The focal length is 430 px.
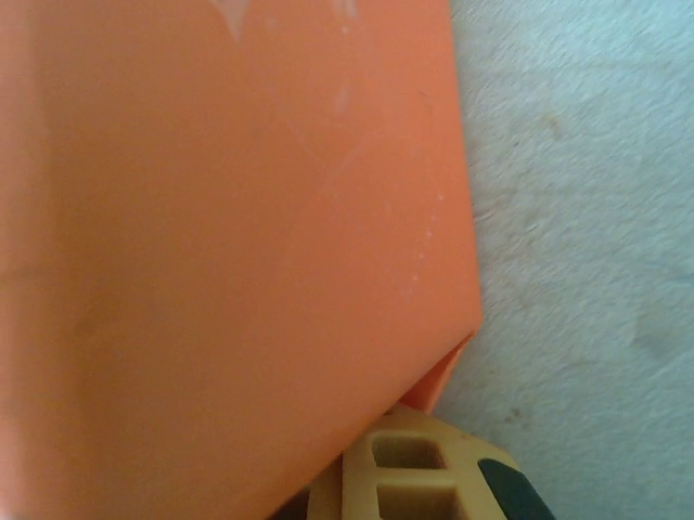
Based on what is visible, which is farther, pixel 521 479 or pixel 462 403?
pixel 462 403

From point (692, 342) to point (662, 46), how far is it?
0.043 metres

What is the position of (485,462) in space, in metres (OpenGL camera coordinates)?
(0.021, -0.031, -0.063)

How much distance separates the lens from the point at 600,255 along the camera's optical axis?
0.219 feet

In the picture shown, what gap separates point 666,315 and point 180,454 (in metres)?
0.068

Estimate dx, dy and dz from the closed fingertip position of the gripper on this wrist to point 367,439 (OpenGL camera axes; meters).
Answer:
(0.003, 0.004, 0.024)

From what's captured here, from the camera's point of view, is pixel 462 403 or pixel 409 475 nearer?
pixel 409 475

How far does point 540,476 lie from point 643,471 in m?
0.016

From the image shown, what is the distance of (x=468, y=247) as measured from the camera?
0.075 metres

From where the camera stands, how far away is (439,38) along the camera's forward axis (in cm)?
7.3

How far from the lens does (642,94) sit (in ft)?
0.204

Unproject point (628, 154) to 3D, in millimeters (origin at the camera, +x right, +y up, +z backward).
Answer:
(43, 15, -64)

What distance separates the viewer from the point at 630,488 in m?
0.067

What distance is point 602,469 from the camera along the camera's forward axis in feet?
0.226

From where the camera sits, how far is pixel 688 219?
60 millimetres

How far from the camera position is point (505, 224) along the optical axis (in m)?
0.074

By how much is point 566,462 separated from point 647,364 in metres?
0.022

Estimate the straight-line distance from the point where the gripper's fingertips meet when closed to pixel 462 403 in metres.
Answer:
0.026

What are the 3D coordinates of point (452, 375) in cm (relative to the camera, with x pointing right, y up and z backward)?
(2.1, -2.3, -8.2)

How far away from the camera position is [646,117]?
62 mm

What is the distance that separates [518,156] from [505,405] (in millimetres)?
44
